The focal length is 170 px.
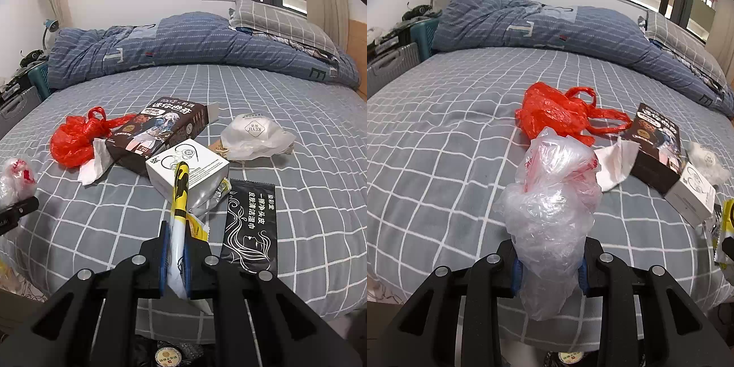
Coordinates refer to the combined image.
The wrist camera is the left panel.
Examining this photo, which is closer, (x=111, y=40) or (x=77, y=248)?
(x=77, y=248)

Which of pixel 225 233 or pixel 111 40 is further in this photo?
pixel 111 40

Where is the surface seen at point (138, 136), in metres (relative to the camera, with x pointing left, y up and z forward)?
(0.062, 0.065, 0.227)

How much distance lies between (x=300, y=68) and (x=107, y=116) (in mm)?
922

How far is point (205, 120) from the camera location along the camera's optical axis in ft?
0.963

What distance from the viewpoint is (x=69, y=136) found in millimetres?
236

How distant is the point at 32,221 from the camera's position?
0.187 metres

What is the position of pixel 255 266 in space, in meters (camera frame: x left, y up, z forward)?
(-0.068, -0.077, 0.140)

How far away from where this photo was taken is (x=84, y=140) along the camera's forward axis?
254 mm

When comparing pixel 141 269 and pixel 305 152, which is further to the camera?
pixel 305 152

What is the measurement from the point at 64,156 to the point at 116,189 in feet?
0.395

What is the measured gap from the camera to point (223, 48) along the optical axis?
621 mm

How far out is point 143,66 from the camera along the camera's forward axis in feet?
2.468

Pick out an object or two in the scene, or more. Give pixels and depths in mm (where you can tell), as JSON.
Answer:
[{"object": "dark printed box", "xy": [155, 132], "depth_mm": 228}, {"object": "folded blue quilt", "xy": [172, 45], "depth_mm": 630}, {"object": "black wipe sachet", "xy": [251, 228], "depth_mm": 167}, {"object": "white bag", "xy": [254, 135], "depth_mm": 239}, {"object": "clear plastic bag", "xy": [17, 177]}, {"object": "red plastic bag", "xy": [75, 138], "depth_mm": 240}]

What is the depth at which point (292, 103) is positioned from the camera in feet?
1.288

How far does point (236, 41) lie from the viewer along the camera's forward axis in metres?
0.588

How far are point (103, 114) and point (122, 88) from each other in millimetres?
366

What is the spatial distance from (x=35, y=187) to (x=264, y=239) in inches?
10.89
